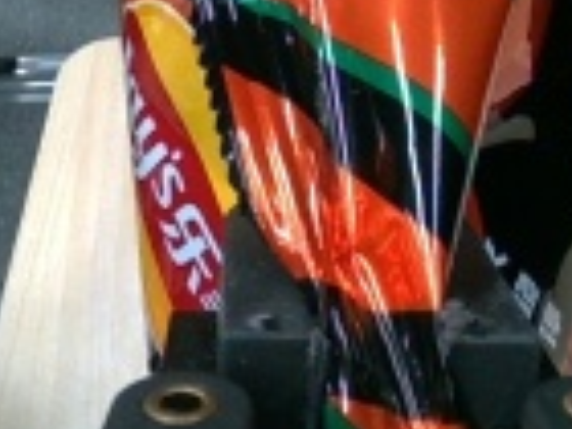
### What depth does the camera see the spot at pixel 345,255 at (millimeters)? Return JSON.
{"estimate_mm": 88}

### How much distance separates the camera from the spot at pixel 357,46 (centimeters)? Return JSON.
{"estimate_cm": 9.1}

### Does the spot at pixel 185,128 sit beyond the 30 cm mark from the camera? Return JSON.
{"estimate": false}

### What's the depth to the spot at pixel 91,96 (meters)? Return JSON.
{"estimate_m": 0.446}

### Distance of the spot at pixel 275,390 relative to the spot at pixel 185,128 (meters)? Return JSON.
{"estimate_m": 0.056}

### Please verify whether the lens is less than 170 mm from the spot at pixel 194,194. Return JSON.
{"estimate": true}

